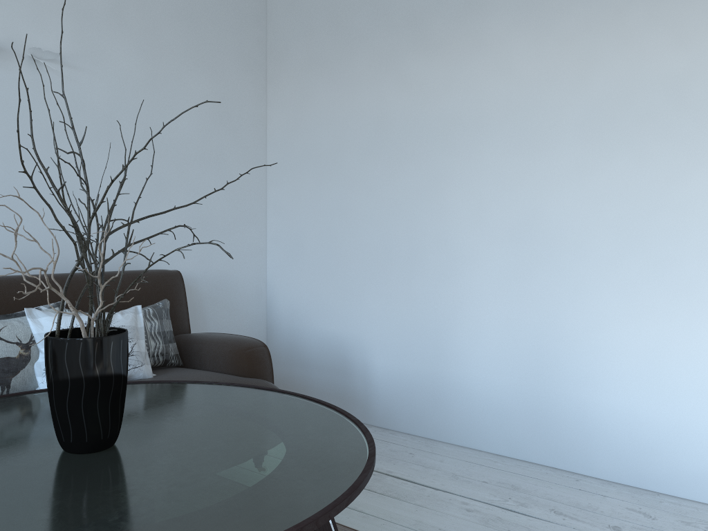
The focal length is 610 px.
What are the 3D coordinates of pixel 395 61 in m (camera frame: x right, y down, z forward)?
(0.21, -1.08, 3.06)

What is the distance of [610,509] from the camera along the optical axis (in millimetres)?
2263

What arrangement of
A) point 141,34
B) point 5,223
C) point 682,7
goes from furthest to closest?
point 141,34, point 5,223, point 682,7

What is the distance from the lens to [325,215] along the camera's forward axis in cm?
338

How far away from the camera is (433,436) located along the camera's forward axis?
9.93ft

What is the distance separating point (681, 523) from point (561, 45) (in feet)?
6.24

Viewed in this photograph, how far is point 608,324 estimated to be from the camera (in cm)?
251

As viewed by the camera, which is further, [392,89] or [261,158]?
[261,158]

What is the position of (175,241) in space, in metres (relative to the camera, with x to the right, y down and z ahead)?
(-0.91, -0.18, 3.14)

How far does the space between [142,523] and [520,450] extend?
207 centimetres

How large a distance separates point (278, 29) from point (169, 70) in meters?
0.78

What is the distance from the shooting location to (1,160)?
245 cm

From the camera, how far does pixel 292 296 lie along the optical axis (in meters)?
3.56

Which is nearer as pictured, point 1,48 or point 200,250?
point 1,48

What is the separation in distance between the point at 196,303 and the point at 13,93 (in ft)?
4.26

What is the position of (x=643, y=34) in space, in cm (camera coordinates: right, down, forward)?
(112, -94, 238)

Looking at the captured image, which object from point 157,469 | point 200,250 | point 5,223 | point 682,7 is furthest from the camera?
point 200,250

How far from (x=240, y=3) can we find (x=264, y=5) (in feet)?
0.61

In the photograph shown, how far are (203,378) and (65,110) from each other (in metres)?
1.33

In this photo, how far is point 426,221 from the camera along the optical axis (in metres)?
3.00

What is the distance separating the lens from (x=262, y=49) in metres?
3.56

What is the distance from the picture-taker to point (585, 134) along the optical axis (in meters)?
2.53
